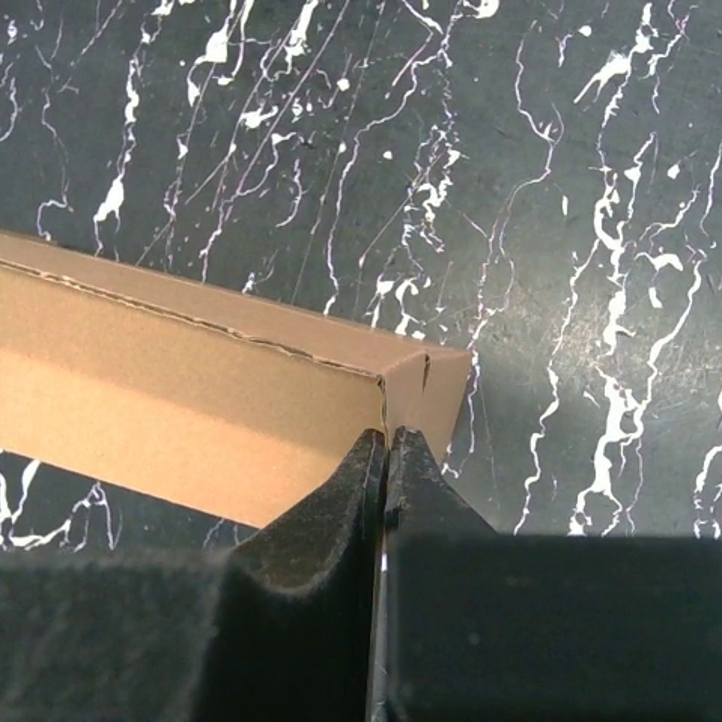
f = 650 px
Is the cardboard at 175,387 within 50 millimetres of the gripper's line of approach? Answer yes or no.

no

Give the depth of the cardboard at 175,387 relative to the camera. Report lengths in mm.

about 184 millimetres

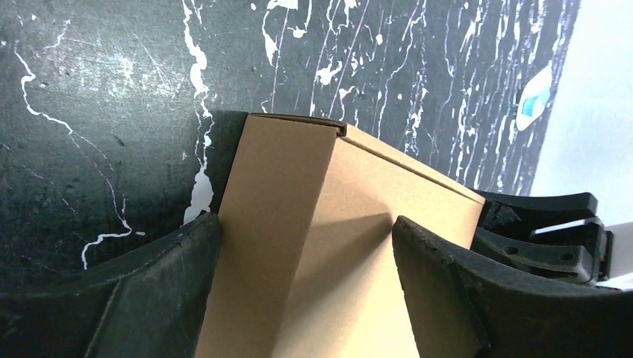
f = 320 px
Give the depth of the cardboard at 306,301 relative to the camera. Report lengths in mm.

about 124 millimetres

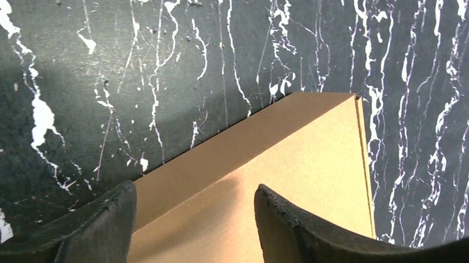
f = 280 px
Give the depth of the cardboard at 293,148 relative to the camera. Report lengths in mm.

about 177 millimetres

